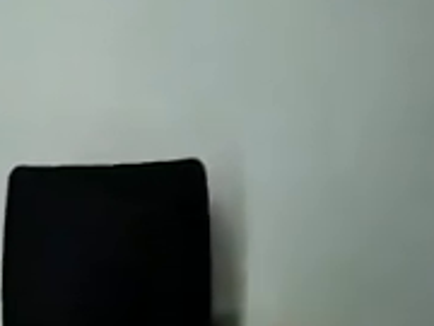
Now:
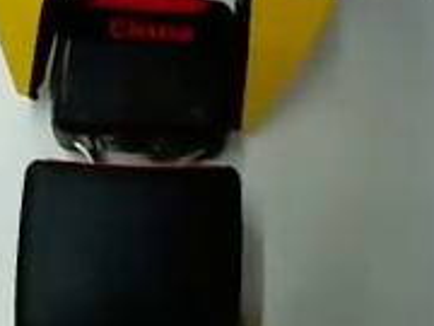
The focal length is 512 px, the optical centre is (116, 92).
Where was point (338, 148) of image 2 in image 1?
[355, 144]
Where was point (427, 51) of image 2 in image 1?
out of view
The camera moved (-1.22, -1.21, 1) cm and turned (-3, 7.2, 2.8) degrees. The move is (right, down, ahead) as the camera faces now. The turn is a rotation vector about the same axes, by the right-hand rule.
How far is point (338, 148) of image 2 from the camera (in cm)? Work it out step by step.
Match in image 1: (355, 144)
Lens distortion: too large to triangulate
Depth ≈ 14.7 cm
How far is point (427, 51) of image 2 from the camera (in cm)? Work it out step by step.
Match in image 1: out of view, so can't triangulate
Depth ≈ 16.0 cm
